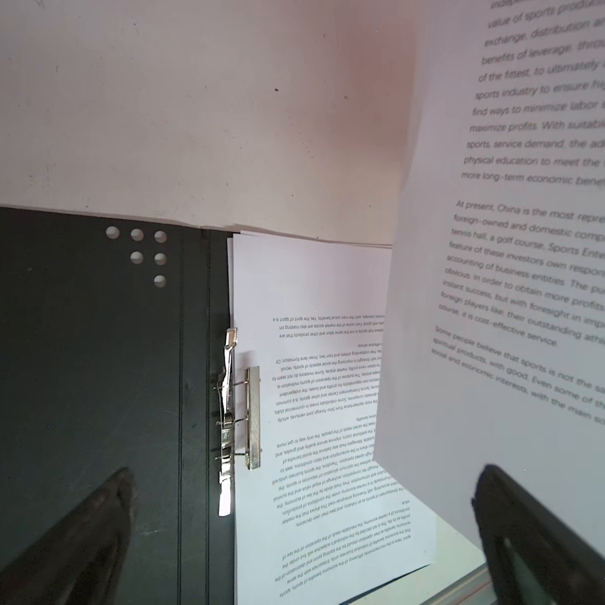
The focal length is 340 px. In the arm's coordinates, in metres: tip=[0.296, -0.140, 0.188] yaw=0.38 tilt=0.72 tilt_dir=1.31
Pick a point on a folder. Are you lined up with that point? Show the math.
Folder: pixel (0, 367)
Where the gripper would land if lowered vertically: (187, 393)
Error right in the picture ≈ -0.107 m
Error up in the picture ≈ 0.022 m
Picture right, in the arm's axes = (cos(yaw), sin(yaw)) = (cos(0.38), sin(0.38)) = (0.929, 0.371)
Picture up, in the arm's axes = (-sin(yaw), cos(yaw)) = (-0.371, 0.929)
Move = error right × picture right + error up × picture up = -0.107 × (0.929, 0.371) + 0.022 × (-0.371, 0.929) = (-0.108, -0.019) m
Goal = tip + move = (0.296, -0.140) + (-0.108, -0.019) = (0.188, -0.159) m
Length of the move = √((-0.108)² + (-0.019)²) = 0.110 m
Lined up (within 0.02 m)? 0.110 ≥ 0.02, so no
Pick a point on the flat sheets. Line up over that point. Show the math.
Flat sheets: pixel (320, 399)
Where the gripper would land if lowered vertically: (187, 393)
Error right in the picture ≈ 0.114 m
Error up in the picture ≈ -0.013 m
Picture right, in the arm's axes = (cos(yaw), sin(yaw)) = (cos(0.38), sin(0.38)) = (0.929, 0.371)
Picture up, in the arm's axes = (-sin(yaw), cos(yaw)) = (-0.371, 0.929)
Move = error right × picture right + error up × picture up = 0.114 × (0.929, 0.371) + (-0.013) × (-0.371, 0.929) = (0.111, 0.030) m
Goal = tip + move = (0.296, -0.140) + (0.111, 0.030) = (0.407, -0.110) m
Length of the move = √(0.111² + 0.030²) = 0.115 m
Lined up to begin with (within 0.02 m)? 0.115 ≥ 0.02, so no
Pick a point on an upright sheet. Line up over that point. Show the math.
Upright sheet: pixel (602, 273)
Where the gripper would land if lowered vertically: (187, 393)
Error right in the picture ≈ 0.123 m
Error up in the picture ≈ 0.064 m
Picture right, in the arm's axes = (cos(yaw), sin(yaw)) = (cos(0.38), sin(0.38)) = (0.929, 0.371)
Picture up, in the arm's axes = (-sin(yaw), cos(yaw)) = (-0.371, 0.929)
Move = error right × picture right + error up × picture up = 0.123 × (0.929, 0.371) + 0.064 × (-0.371, 0.929) = (0.091, 0.105) m
Goal = tip + move = (0.296, -0.140) + (0.091, 0.105) = (0.387, -0.035) m
Length of the move = √(0.091² + 0.105²) = 0.139 m
Lined up to begin with (within 0.02 m)? 0.139 ≥ 0.02, so no
